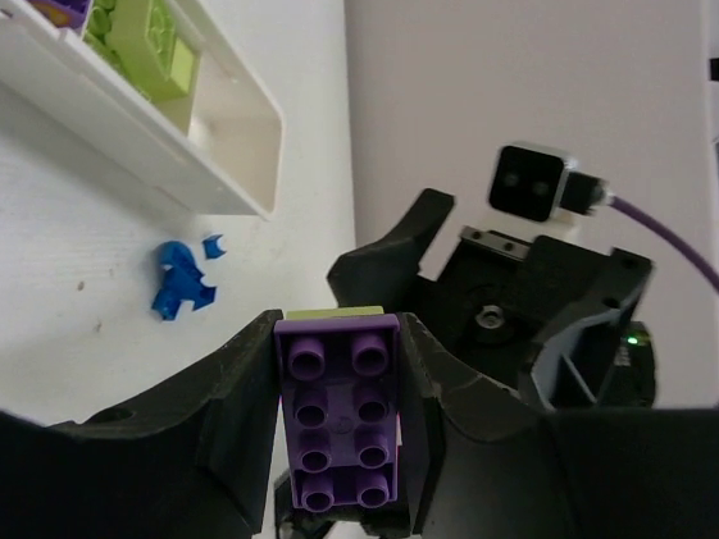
whats closer to the camera the spot at (424, 451) or the spot at (18, 353)
Answer:
It looks like the spot at (424, 451) is nearer.
Which sits in front relative to the camera, the spot at (341, 361) or the spot at (512, 339)?
Answer:
That's the spot at (341, 361).
Which is closer to where the photo was taken from, the spot at (322, 64) or the spot at (124, 345)?
Answer:
It's the spot at (124, 345).
I need to know if the spot at (119, 85) is closer than 33 centimeters to the camera.
Answer:
yes
